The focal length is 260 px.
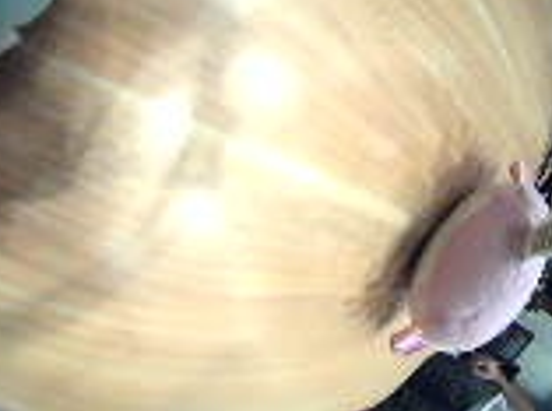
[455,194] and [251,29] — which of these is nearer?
[251,29]

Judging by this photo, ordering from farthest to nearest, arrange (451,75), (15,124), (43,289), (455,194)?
(455,194), (451,75), (43,289), (15,124)

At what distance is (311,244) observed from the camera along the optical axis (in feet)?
0.469

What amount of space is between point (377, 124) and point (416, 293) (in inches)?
4.71

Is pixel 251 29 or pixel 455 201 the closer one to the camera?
pixel 251 29

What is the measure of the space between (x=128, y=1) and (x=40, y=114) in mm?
50

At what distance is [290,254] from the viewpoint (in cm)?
14.0

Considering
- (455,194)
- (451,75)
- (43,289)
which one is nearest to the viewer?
(43,289)

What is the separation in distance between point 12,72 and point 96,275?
0.089 meters

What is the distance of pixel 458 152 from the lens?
0.565ft

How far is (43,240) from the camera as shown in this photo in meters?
0.087

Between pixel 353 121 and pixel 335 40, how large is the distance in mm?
39

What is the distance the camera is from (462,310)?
0.457ft

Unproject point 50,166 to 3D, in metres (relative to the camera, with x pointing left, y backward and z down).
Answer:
(0.081, -0.076, -0.009)

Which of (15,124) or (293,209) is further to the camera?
(293,209)

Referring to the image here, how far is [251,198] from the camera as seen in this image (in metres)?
0.115

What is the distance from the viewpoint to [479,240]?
0.146 metres

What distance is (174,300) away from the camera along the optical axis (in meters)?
0.125

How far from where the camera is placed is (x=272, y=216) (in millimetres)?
124

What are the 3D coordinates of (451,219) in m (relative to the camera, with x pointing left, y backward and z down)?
(-0.125, -0.176, 0.016)

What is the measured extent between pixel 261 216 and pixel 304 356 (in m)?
0.142

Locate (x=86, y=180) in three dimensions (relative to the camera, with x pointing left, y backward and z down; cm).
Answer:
(7.0, -8.4, -0.5)
